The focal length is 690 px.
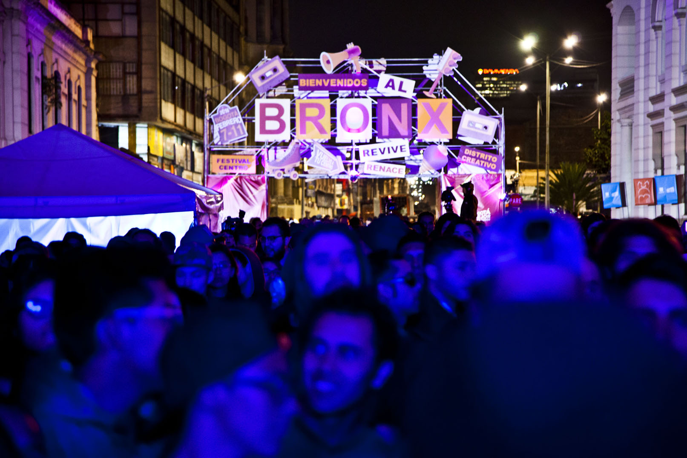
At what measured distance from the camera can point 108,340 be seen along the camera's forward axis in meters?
2.66

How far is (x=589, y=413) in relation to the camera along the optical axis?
57.2 inches

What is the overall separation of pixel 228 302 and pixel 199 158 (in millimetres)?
51767

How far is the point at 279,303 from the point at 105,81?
42.6 metres

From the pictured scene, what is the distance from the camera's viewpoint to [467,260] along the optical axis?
3756mm

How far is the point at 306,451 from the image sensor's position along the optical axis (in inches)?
85.7

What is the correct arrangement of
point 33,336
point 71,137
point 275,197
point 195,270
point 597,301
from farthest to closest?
point 275,197 → point 71,137 → point 195,270 → point 33,336 → point 597,301

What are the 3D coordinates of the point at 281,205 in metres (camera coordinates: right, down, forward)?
(-6.53, -2.48, 73.44)

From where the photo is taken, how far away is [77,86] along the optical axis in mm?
33625

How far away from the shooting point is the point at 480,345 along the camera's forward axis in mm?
1563

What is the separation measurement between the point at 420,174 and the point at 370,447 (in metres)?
21.7

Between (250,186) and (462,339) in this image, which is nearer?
(462,339)

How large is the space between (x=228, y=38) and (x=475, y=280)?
61.9 metres

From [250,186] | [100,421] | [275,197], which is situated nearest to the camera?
[100,421]

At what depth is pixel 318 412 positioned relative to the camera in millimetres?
2217

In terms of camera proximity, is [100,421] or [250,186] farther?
[250,186]

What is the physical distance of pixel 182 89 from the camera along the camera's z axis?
48750 millimetres

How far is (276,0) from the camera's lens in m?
76.3

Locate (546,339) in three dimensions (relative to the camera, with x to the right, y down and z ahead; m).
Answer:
(0.44, 0.24, 1.50)

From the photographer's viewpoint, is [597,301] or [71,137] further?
[71,137]

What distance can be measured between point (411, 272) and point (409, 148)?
19905 mm

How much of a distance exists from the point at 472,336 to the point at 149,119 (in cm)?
4392

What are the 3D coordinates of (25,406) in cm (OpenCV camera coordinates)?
(-131, 73, 287)
